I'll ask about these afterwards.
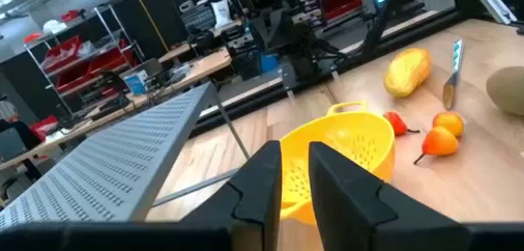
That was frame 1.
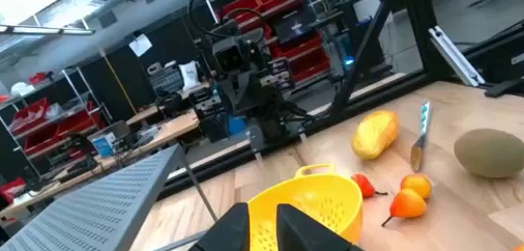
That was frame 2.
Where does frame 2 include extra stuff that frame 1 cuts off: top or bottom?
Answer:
top
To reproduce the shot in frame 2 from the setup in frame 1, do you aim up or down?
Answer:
up
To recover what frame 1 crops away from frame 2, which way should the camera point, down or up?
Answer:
up
